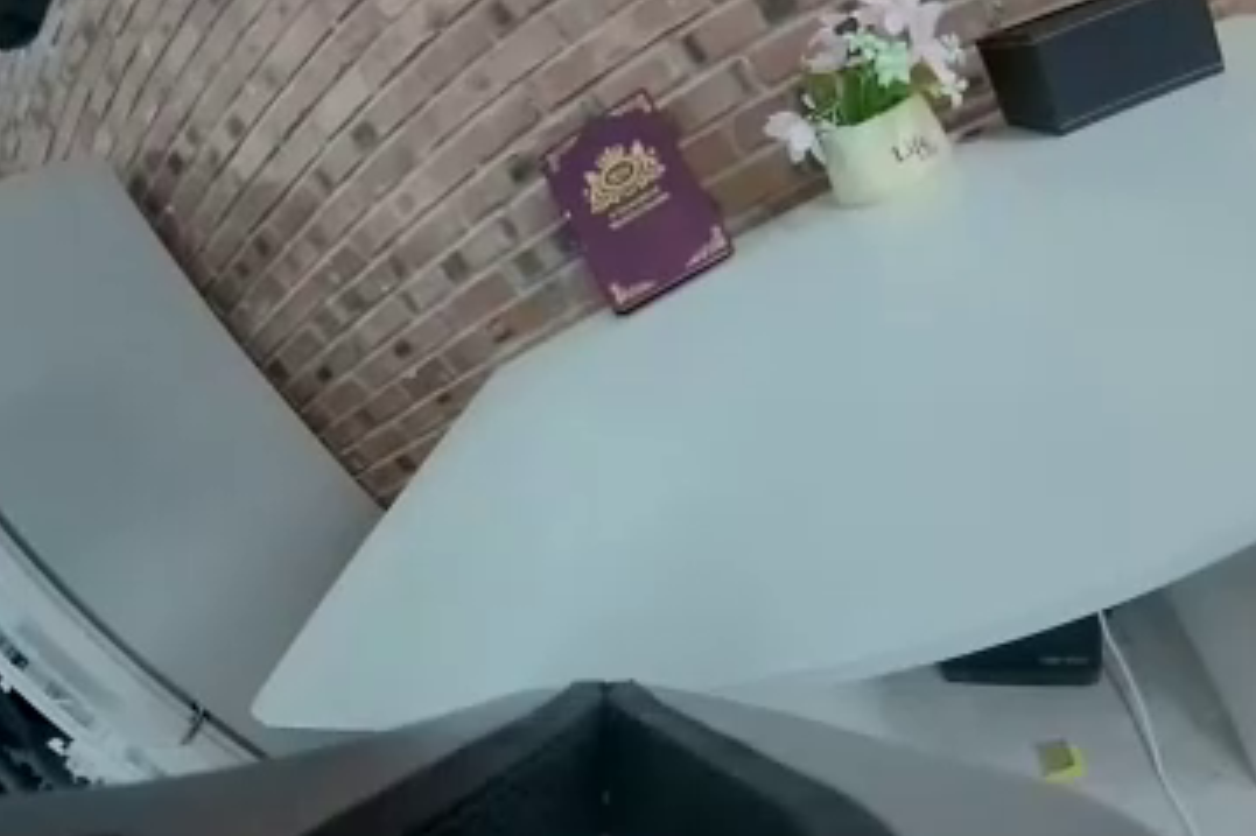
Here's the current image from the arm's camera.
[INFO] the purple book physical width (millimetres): 156
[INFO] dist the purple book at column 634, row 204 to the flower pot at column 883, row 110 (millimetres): 278
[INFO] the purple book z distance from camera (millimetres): 574
